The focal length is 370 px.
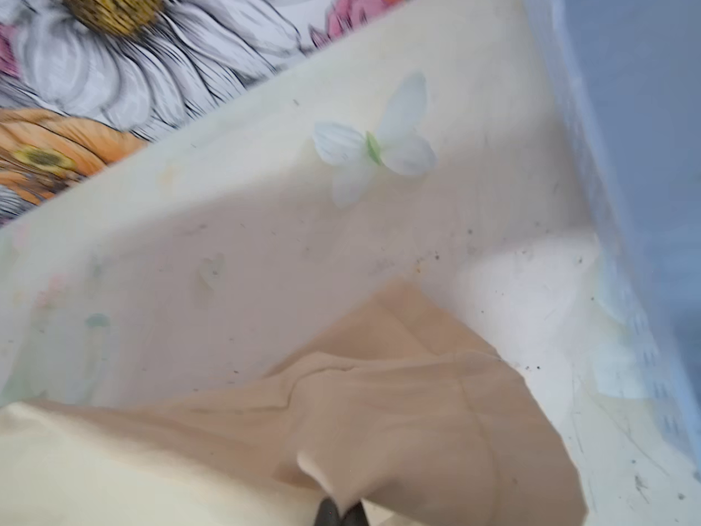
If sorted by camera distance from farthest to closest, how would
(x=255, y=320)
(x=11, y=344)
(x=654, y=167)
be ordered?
1. (x=11, y=344)
2. (x=255, y=320)
3. (x=654, y=167)

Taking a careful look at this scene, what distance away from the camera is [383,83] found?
0.327 metres

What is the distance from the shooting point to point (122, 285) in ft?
1.407

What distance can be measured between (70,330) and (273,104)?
0.365 m

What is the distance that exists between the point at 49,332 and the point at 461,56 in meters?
0.564

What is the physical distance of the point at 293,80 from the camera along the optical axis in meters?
0.376

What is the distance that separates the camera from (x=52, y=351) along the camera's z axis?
466 millimetres

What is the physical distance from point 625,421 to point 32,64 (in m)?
0.549

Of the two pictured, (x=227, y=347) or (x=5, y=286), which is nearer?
(x=227, y=347)

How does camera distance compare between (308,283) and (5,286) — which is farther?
(5,286)

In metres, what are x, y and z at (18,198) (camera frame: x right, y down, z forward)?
(-0.501, -0.090, 0.561)

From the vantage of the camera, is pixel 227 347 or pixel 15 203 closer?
pixel 227 347

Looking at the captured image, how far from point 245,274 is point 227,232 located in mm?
50

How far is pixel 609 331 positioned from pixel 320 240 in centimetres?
21.0

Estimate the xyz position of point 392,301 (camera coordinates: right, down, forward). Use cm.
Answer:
(3.0, 2.8, 27.3)

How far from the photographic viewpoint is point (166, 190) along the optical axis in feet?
1.402

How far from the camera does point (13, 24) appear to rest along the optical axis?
0.332 metres

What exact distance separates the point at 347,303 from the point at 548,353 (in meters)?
0.142

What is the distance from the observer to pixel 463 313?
254 mm

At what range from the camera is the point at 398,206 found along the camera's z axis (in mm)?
294

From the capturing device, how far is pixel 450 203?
277mm

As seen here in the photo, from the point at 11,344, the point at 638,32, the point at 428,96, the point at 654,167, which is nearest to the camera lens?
the point at 654,167

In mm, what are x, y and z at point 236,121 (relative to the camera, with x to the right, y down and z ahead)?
(-120, -134, 401)
